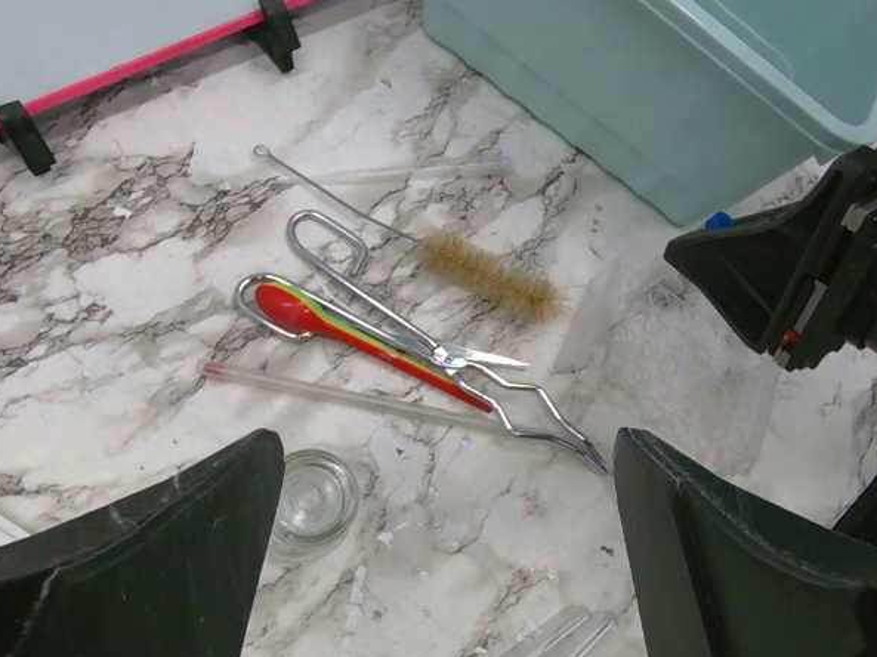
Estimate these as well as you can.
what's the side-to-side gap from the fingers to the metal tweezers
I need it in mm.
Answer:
left by 16
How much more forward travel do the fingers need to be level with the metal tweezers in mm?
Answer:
154
